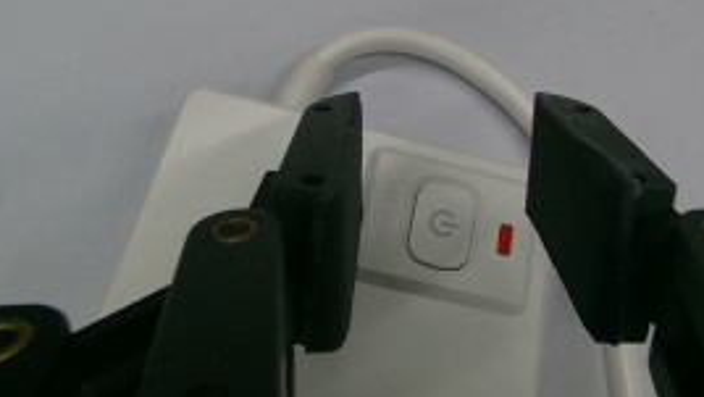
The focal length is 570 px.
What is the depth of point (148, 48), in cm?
15.4
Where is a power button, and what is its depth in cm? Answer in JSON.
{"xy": [440, 237], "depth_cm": 11.8}
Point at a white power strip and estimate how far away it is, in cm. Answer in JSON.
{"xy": [424, 387], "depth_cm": 10.9}
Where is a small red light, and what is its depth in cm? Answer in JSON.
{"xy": [505, 235], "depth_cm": 12.1}
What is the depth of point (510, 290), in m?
0.12
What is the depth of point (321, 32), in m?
0.16
